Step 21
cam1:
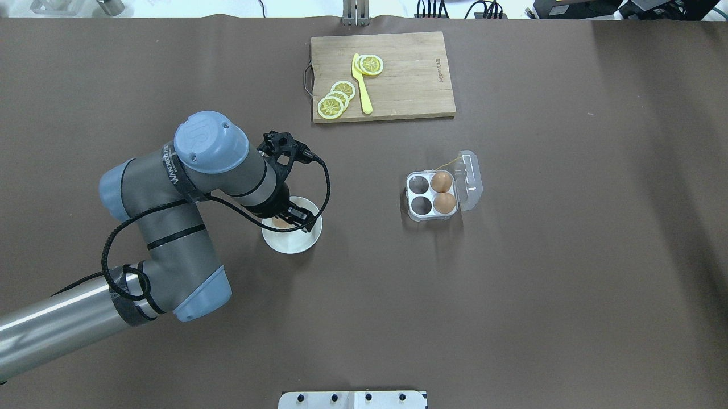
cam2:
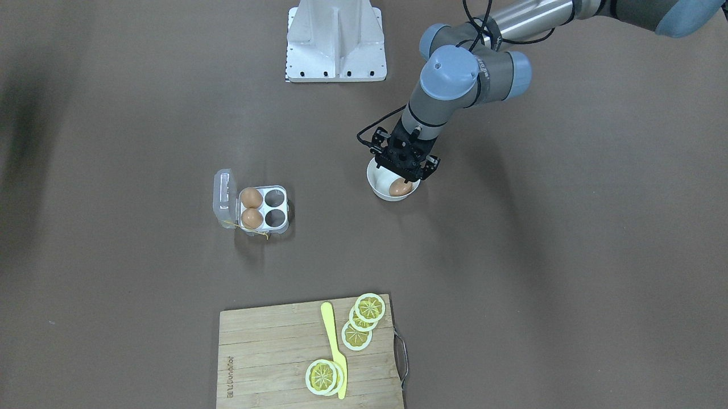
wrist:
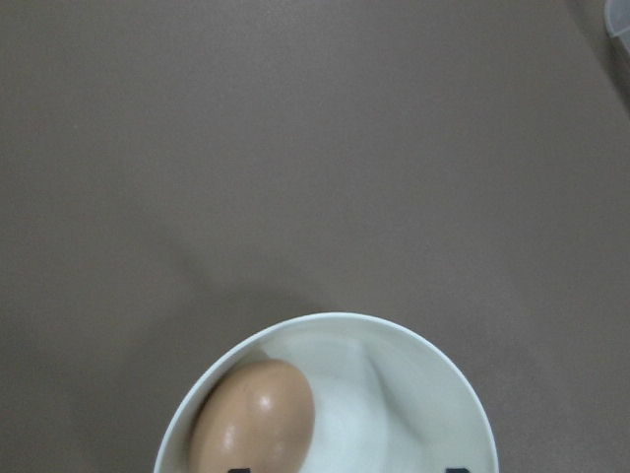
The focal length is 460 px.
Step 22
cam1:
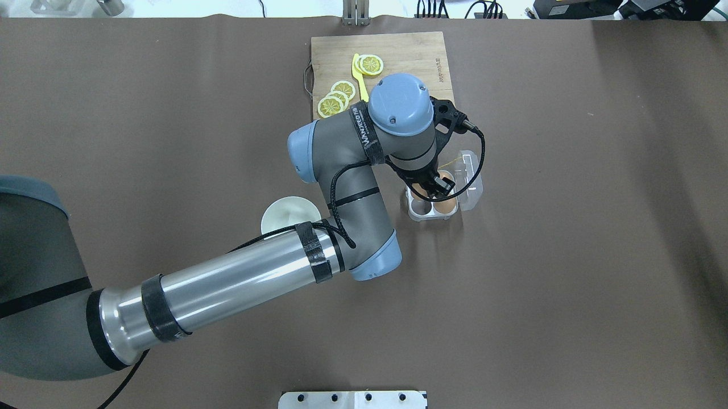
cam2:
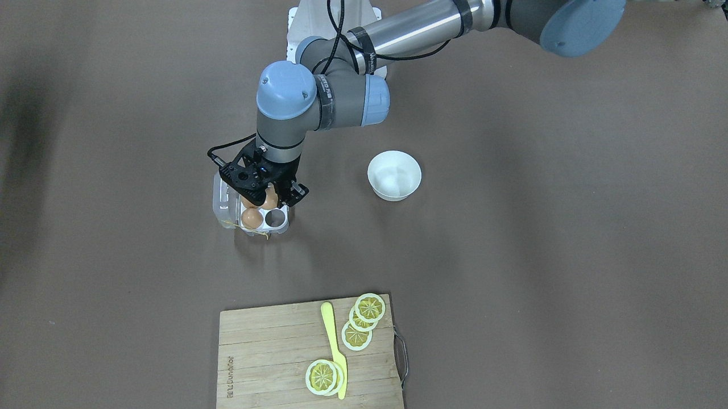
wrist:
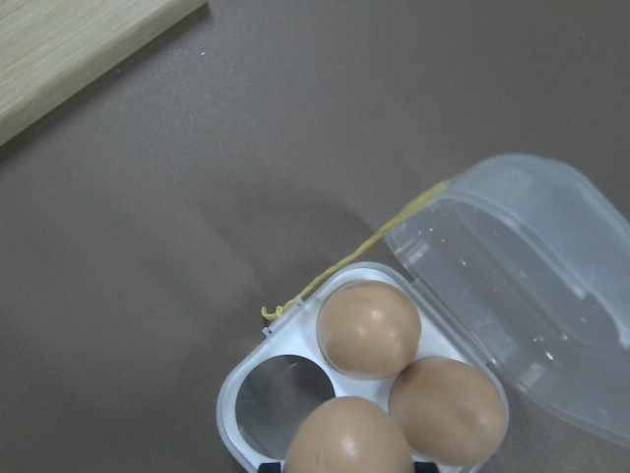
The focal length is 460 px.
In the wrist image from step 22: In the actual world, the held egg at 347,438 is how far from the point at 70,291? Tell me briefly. Around 151 mm, point to point.
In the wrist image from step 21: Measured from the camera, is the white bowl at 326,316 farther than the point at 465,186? Nope
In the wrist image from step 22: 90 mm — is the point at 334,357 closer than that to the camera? Nope
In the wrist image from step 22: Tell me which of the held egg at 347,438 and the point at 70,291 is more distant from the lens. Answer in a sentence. The point at 70,291 is deeper.
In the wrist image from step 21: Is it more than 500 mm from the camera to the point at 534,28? Nope
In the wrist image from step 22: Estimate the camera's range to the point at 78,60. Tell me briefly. Looks like 218 mm.
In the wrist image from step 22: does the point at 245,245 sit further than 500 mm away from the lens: Nope
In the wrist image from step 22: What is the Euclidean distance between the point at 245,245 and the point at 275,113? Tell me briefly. Somewhere around 74 mm.
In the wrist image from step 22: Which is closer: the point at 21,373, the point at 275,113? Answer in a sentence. The point at 21,373 sits closer.
